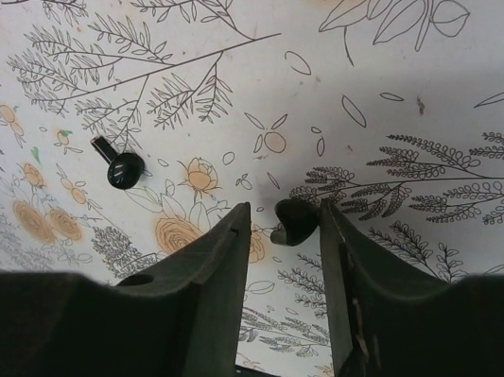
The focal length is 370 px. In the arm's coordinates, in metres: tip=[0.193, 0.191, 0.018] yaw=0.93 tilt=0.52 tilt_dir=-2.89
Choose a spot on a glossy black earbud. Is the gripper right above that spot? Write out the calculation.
Glossy black earbud: pixel (125, 169)
Going straight down, the gripper lands at: (289, 205)
Error right in the picture ≈ -0.085 m
Error up in the picture ≈ -0.002 m
Picture right, in the arm's axes = (cos(yaw), sin(yaw)) = (cos(0.93), sin(0.93)) = (0.598, 0.802)
Picture up, in the arm's axes = (-sin(yaw), cos(yaw)) = (-0.802, 0.598)
Move = error right × picture right + error up × picture up = -0.085 × (0.598, 0.802) + (-0.002) × (-0.802, 0.598) = (-0.049, -0.069) m
New position = tip + move = (0.193, 0.191) + (-0.049, -0.069) = (0.144, 0.122) m
Length of the move = √((-0.049)² + (-0.069)²) = 0.085 m
Lined up (within 0.02 m)? 0.085 ≥ 0.02, so no
